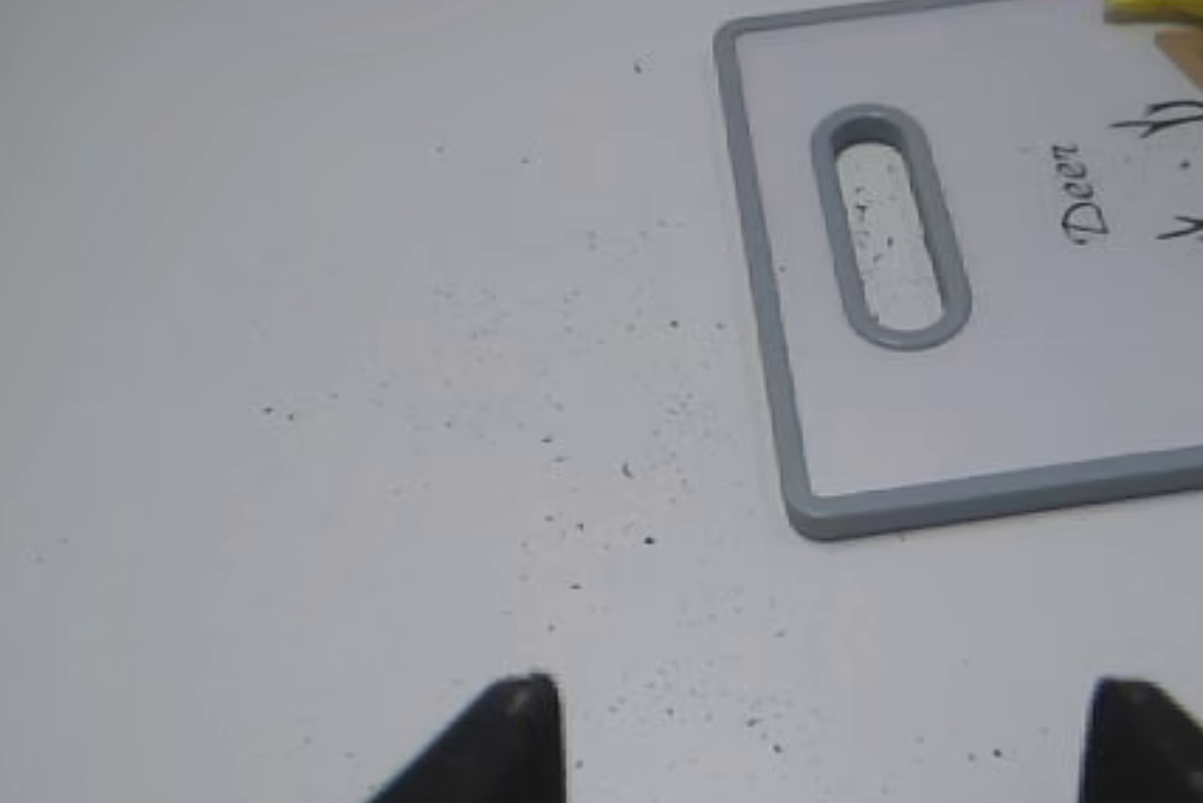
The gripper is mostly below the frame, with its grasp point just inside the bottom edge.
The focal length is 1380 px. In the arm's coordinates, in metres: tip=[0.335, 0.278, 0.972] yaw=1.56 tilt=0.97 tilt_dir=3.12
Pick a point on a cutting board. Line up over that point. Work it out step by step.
Cutting board: pixel (1015, 415)
Where the gripper would land: below the picture
Error right in the picture ~ 0.063 m
Error up in the picture ~ 0.192 m
Picture right, in the arm's axes = (cos(yaw), sin(yaw)) = (cos(1.56), sin(1.56)) = (0.011, 1.000)
Picture up, in the arm's axes = (-sin(yaw), cos(yaw)) = (-1.000, 0.011)
Move = error right * picture right + error up * picture up = 0.063 * (0.011, 1.000) + 0.192 * (-1.000, 0.011) = (-0.191, 0.065) m
New position = tip + move = (0.335, 0.278) + (-0.191, 0.065) = (0.144, 0.343) m
Length of the move = sqrt((-0.191)**2 + 0.065**2) = 0.202 m
Lined up before the move (within 0.02 m)? 0.202 >= 0.02, so no
